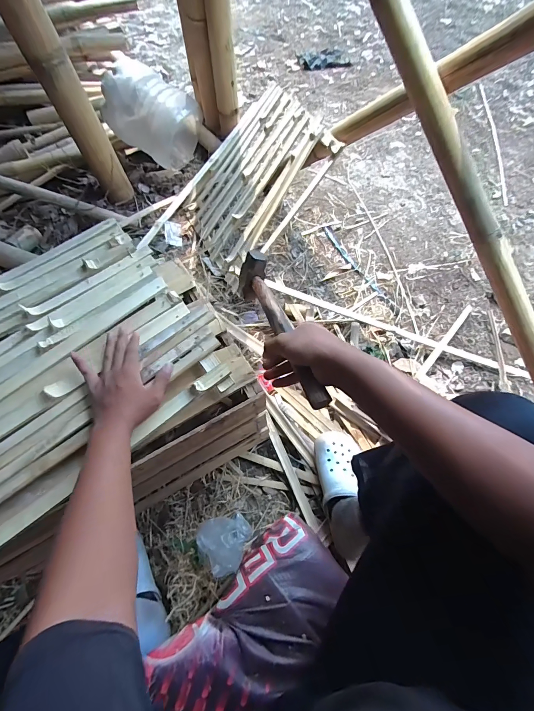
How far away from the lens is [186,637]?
493 mm

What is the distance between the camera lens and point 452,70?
0.52m

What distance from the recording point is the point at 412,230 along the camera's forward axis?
122.0 cm

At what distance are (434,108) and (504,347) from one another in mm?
736

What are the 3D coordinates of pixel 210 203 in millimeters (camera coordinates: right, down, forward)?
(-200, -541, 1161)

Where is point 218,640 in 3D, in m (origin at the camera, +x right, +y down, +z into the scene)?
(-0.072, 0.423, 0.483)

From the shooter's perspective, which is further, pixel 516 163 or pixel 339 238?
pixel 516 163

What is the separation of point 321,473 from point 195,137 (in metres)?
1.30

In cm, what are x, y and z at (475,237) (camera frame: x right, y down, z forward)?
(38.6, -21.8, 60.3)

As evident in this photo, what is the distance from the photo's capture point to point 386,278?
43.69 inches

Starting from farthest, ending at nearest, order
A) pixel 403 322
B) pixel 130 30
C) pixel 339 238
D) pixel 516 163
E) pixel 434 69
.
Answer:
pixel 130 30
pixel 516 163
pixel 339 238
pixel 403 322
pixel 434 69

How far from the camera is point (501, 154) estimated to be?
1423 millimetres

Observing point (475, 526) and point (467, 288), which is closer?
point (475, 526)

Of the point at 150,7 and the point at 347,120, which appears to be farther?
the point at 150,7

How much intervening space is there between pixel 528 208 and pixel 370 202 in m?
0.61

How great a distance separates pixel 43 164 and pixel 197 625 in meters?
1.37

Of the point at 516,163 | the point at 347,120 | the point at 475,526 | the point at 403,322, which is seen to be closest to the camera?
the point at 475,526

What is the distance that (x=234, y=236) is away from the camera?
1157mm

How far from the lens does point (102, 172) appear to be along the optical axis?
106.4 cm

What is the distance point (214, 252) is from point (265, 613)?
3.210 feet

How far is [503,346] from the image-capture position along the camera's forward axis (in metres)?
0.99

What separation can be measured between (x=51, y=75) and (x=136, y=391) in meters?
0.92

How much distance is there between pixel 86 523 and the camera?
13.71 inches
